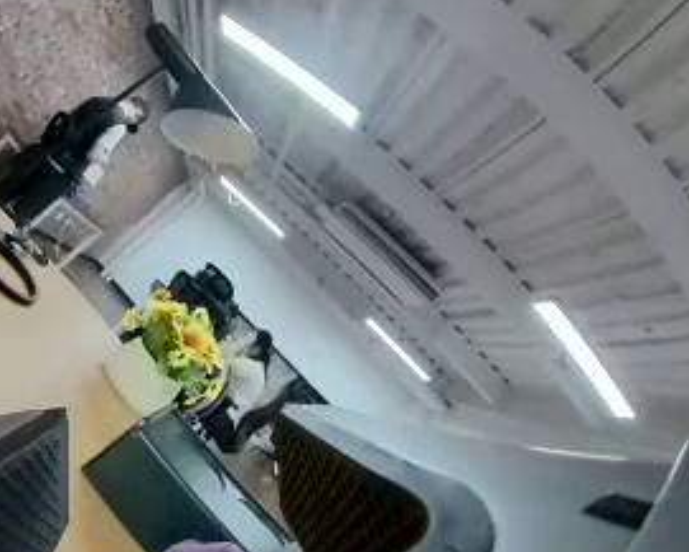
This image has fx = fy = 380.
- pixel (306, 179) observed depth (metres): 4.52
- camera depth of pixel (191, 6) (metres): 2.47
- pixel (402, 543) ↔ pixel (191, 6) distance (metres): 3.46
- pixel (250, 67) z distance from camera (metres): 3.24
